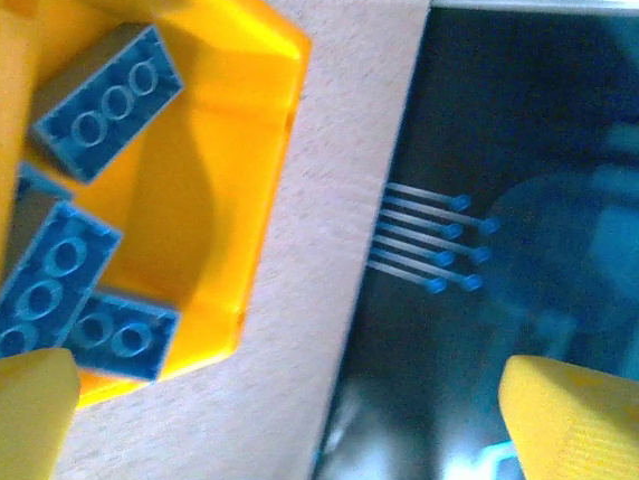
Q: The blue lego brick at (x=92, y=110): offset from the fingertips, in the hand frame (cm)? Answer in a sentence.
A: Measured from the fingertips in the gripper frame, the blue lego brick at (x=92, y=110) lies 7.6 cm left, 3.3 cm up and 9.8 cm forward.
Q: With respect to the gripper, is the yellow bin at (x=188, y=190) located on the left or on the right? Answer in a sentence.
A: To line up with the yellow bin, the gripper must shift left.
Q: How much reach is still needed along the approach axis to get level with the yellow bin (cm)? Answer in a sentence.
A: The approach-axis offset between the TCP and the yellow bin is 11.4 cm.
